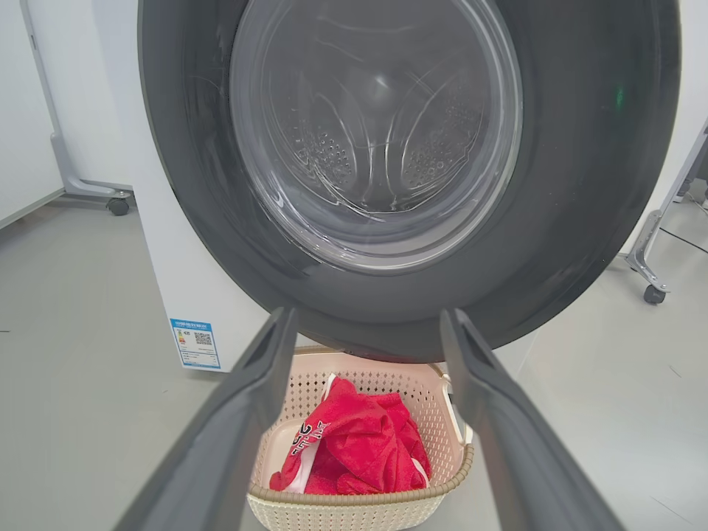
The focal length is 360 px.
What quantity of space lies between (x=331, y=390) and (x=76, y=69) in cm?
103.8

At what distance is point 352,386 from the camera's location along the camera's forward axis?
476mm

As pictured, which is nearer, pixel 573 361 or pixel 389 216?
pixel 389 216

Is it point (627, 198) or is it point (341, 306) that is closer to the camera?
point (627, 198)

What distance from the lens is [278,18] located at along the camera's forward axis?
35.7 cm

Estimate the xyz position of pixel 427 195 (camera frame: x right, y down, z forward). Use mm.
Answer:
(89, -84, 434)

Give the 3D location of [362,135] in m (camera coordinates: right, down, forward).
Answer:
(0.012, -0.152, 0.430)

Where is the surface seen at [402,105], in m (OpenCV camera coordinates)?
(0.055, -0.176, 0.404)

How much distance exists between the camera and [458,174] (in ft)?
1.316

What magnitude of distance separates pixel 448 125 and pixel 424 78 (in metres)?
0.054

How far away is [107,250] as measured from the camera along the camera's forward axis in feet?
2.846

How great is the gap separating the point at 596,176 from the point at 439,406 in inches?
12.12

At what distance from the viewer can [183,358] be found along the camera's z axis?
58.3cm

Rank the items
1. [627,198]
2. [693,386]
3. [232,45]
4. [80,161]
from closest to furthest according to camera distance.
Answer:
[627,198]
[232,45]
[693,386]
[80,161]

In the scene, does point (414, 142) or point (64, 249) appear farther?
point (64, 249)

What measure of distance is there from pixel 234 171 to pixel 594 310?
931mm

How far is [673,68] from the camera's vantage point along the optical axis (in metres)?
0.192

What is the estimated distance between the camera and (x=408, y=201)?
45.0 cm

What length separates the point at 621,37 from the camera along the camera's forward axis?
19.9cm

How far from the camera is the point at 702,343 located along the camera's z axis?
81.4 cm

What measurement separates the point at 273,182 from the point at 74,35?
869 mm

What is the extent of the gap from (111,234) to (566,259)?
1.036 metres

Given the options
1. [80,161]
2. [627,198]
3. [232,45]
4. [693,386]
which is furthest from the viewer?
[80,161]
